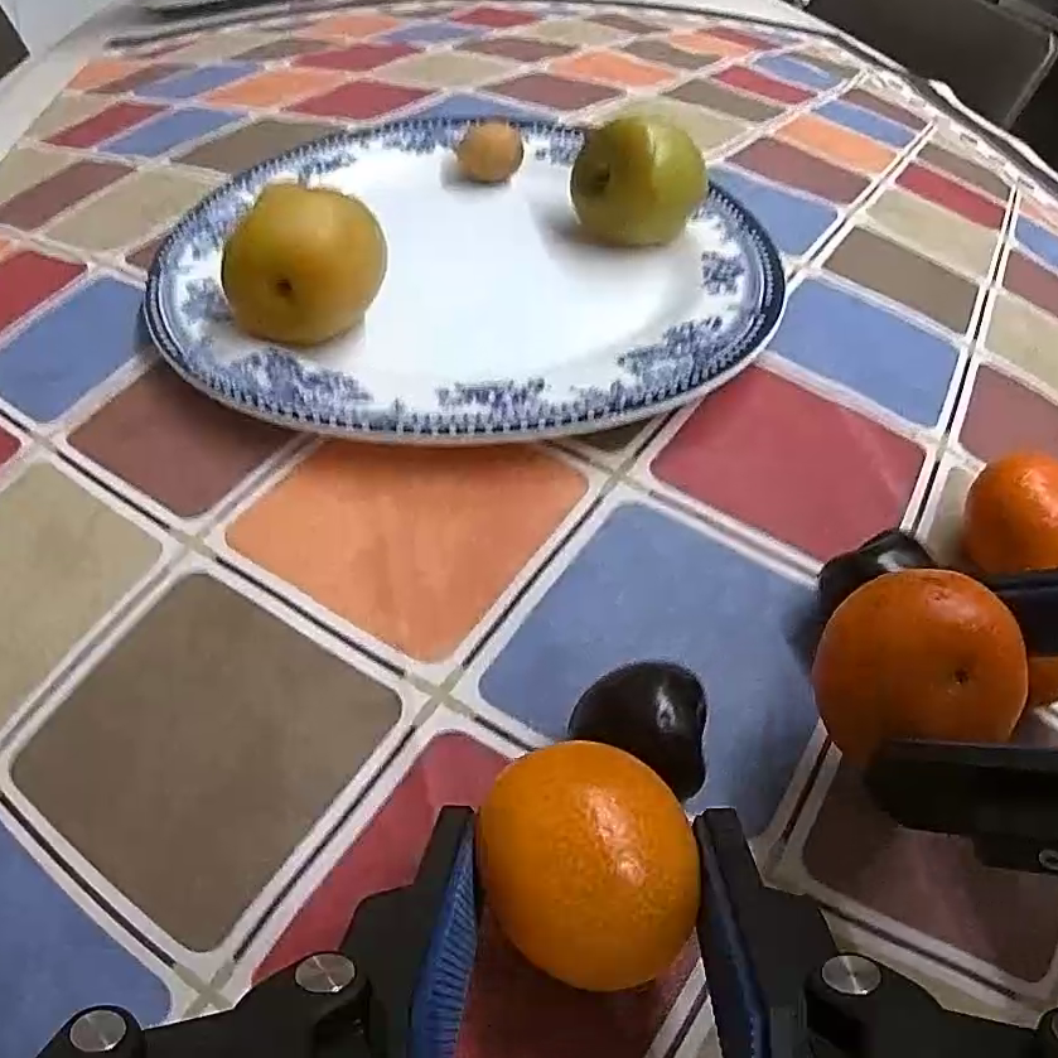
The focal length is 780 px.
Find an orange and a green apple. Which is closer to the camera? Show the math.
Orange: pixel (584, 844), depth ≈ 10.4 cm
Green apple: pixel (641, 172), depth ≈ 23.0 cm
Comparison: 10.4 < 23.0
Answer: orange
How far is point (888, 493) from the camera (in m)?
0.21
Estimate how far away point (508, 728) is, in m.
0.16
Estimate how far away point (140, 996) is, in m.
0.12
